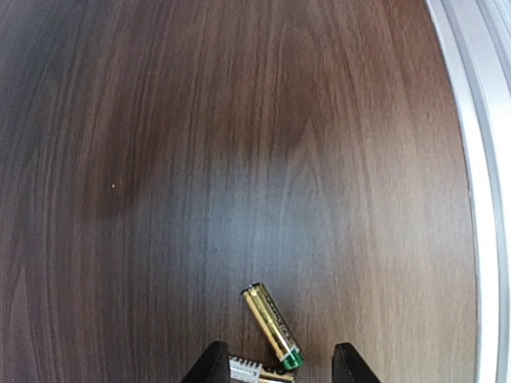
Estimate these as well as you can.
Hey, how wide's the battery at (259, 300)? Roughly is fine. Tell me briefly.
Somewhere near 11 millimeters.
